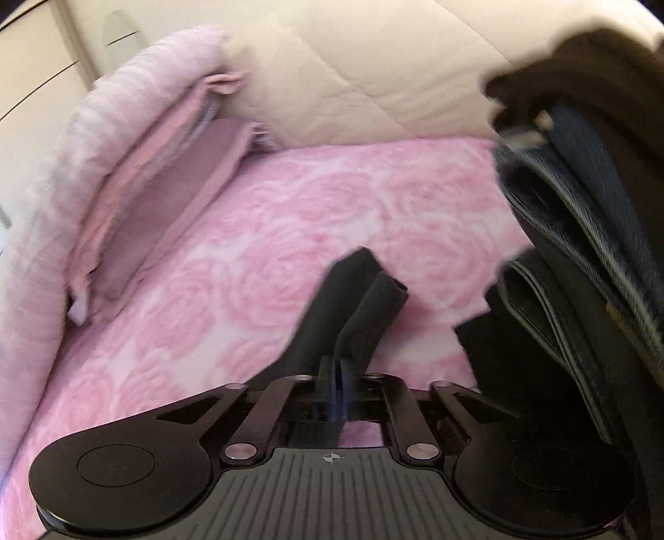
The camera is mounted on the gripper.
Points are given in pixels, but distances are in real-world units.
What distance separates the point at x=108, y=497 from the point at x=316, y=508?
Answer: 3.7 cm
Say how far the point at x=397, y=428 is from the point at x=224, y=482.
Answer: 3.9 cm
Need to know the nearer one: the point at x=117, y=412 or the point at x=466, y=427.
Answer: the point at x=466, y=427
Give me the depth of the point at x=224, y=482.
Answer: 4.4 cm
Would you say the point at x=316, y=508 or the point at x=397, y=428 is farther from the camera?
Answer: the point at x=397, y=428
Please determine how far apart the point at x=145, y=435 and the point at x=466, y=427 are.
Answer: 7.3 cm
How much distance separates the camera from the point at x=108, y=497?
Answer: 3.2 cm
